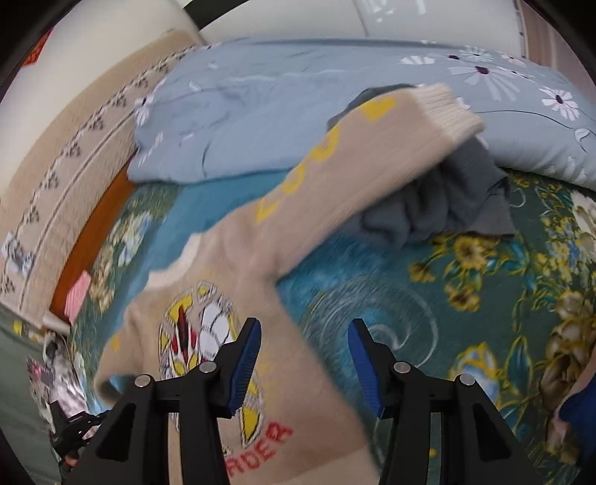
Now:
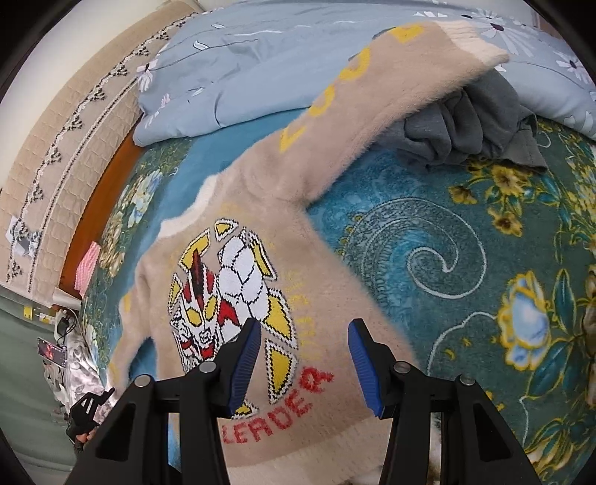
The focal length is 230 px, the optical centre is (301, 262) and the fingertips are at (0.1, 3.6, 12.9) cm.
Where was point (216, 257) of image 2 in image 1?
[197, 318]
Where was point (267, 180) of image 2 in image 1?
[243, 251]
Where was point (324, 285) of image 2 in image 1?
[286, 356]
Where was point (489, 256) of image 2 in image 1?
[440, 332]
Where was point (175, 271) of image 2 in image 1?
[162, 323]
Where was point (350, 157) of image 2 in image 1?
[314, 242]
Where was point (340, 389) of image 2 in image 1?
[299, 441]
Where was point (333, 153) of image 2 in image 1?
[299, 238]
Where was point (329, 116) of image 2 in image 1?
[298, 197]
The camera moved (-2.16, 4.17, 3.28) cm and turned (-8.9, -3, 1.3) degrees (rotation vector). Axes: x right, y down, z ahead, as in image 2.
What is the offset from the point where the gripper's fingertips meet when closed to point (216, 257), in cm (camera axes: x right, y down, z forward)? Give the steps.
Match in image 1: (197, 318)
Lens distortion: too large to triangulate
Estimated depth ~ 28.1 cm
Right of the camera ~ -11.0 cm
Down from the camera ~ -0.6 cm
Offset = (right, down, depth) - fingertips = (-11.0, -0.6, 28.1) - (0.1, 3.6, 12.9) = (-11.1, -4.2, 15.2) cm
Between the fingers? no
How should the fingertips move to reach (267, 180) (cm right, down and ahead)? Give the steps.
Match in image 1: (243, 251)
Lens distortion: too large to triangulate
Estimated depth ~ 27.1 cm
Right of the camera ~ -4.3 cm
Down from the camera ~ -10.3 cm
Offset = (right, down, depth) - fingertips = (-4.3, -10.3, 27.1) - (0.1, 3.6, 12.9) = (-4.4, -13.9, 14.2) cm
Between the fingers? no
